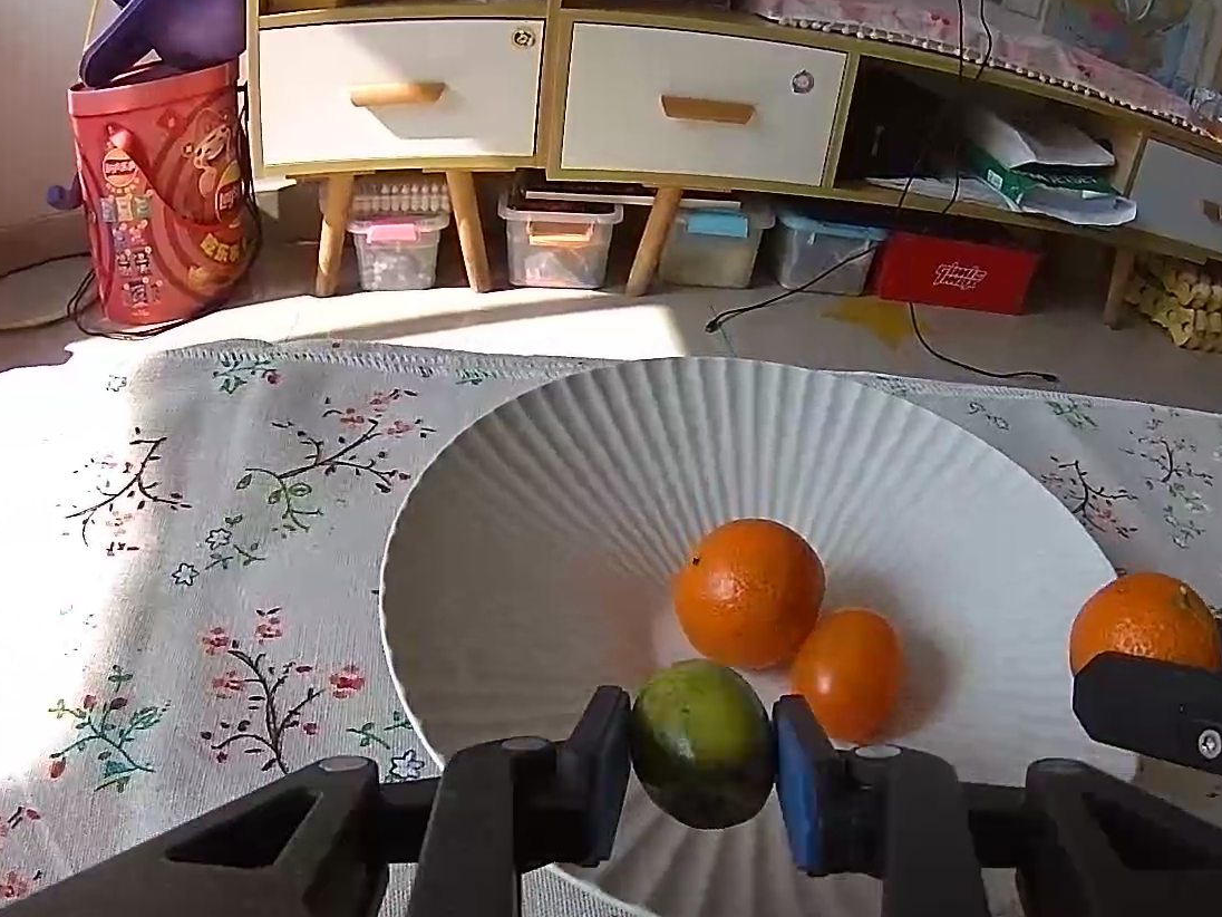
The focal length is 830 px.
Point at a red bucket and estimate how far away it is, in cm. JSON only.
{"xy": [163, 191], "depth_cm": 86.0}
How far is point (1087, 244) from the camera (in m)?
1.367
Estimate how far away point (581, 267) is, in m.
1.132
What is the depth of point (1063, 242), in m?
1.368
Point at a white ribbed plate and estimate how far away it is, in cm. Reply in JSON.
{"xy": [548, 492], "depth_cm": 24.7}
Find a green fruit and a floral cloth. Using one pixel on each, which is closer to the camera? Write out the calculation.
Green fruit: at (704, 745), depth ≈ 13.6 cm
Floral cloth: at (113, 559), depth ≈ 22.7 cm
Compare the depths: 13.6 < 22.7
Answer: green fruit
